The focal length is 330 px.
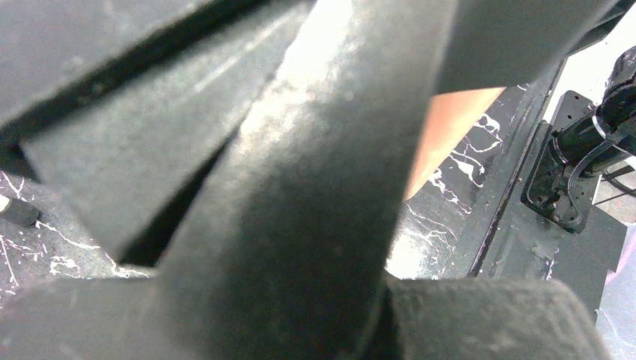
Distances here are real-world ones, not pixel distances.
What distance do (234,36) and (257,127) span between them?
14mm

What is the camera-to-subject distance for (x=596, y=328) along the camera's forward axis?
31.1cm

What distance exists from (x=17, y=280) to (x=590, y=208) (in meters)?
0.57

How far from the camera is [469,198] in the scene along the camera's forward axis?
13.91 inches

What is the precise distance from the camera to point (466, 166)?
36.9cm

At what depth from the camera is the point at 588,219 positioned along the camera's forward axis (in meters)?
0.36

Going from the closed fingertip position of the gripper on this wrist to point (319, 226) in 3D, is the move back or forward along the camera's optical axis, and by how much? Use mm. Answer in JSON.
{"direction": "back", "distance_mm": 105}

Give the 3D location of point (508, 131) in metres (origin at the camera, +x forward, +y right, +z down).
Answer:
(0.400, 0.244, -0.064)

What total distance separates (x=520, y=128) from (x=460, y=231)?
177 millimetres

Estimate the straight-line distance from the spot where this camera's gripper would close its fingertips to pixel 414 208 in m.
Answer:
0.22

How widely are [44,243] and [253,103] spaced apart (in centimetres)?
32.9

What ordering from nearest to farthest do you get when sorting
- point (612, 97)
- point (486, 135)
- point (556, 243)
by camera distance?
point (612, 97)
point (556, 243)
point (486, 135)

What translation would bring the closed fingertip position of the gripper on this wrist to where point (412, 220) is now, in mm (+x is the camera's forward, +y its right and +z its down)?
(184, 105, 20)

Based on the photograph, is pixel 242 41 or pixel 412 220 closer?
pixel 242 41

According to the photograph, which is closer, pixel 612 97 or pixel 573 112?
pixel 612 97

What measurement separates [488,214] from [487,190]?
2.8cm

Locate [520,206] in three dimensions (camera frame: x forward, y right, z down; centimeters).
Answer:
(36.1, 23.4, 2.6)

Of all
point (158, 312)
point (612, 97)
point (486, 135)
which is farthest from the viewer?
point (486, 135)

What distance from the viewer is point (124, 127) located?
4.8 cm

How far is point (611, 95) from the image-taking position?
29.4cm

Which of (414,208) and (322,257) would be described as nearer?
(322,257)

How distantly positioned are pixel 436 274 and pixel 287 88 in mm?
312

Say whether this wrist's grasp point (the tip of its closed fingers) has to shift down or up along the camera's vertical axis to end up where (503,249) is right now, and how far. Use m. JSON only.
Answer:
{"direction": "down", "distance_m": 0.052}

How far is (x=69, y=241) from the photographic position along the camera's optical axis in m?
0.28

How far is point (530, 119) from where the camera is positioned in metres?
0.42

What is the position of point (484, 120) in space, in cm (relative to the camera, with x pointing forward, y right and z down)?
(40.1, 21.4, -7.8)

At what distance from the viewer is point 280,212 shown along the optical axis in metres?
0.04
